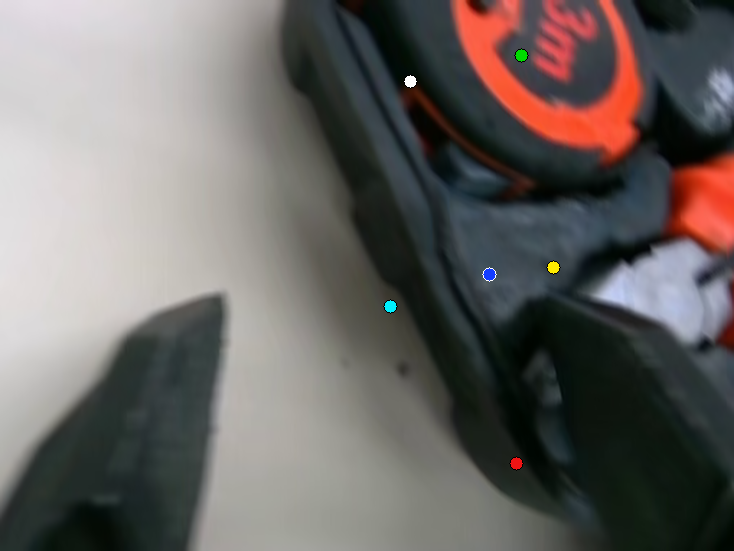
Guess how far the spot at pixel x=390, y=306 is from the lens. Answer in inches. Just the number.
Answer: 4.7
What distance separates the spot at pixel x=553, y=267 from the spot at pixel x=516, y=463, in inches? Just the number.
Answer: 1.4
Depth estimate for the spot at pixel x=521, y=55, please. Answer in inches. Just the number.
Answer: 4.2
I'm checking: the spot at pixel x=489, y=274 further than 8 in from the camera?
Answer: No
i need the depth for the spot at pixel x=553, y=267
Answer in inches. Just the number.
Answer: 4.2
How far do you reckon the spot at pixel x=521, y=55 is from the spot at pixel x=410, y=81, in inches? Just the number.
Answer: 0.9
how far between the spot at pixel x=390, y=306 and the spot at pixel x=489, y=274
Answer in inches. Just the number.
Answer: 1.0
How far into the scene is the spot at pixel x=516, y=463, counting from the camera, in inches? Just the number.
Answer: 3.8
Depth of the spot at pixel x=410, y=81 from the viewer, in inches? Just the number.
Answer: 4.0
